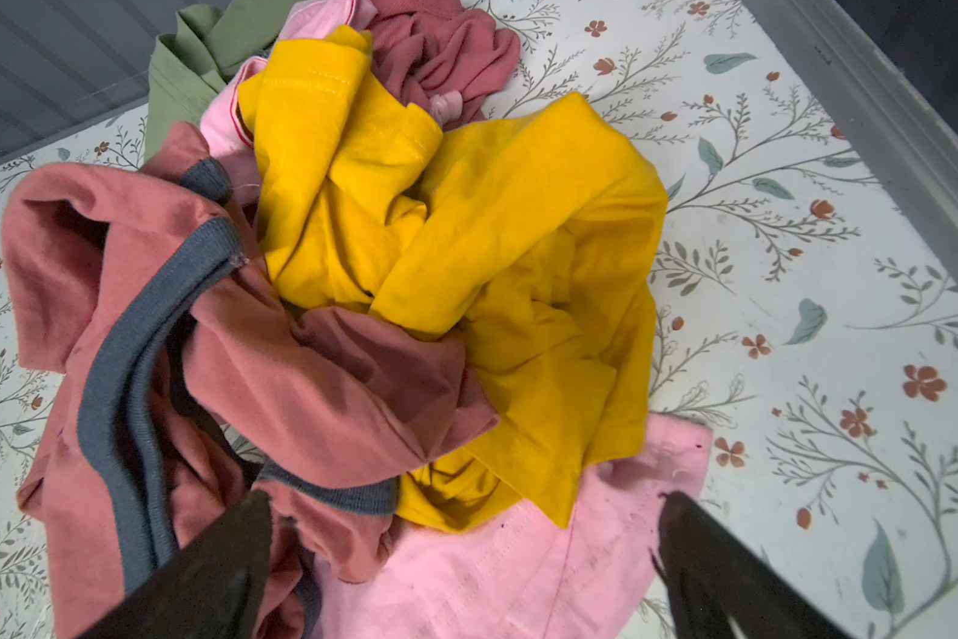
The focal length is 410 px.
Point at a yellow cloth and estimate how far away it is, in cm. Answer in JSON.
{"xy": [489, 230], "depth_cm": 19.2}
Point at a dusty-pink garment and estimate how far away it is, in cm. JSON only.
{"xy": [472, 591], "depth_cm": 19.8}
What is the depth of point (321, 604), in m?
0.211
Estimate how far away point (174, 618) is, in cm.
6.0
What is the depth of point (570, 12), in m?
0.341
